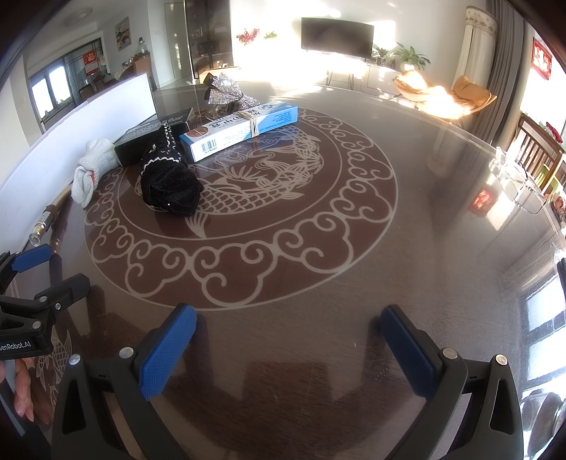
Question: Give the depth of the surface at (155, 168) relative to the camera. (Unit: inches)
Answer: 5.1 in

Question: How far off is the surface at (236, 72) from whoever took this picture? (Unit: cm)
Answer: 213.0 cm

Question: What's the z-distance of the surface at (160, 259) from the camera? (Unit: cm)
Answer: 13.0 cm

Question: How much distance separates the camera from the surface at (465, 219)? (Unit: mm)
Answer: 154 mm

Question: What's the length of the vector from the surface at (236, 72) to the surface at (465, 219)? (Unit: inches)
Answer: 119.9 in

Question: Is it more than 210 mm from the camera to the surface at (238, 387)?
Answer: no

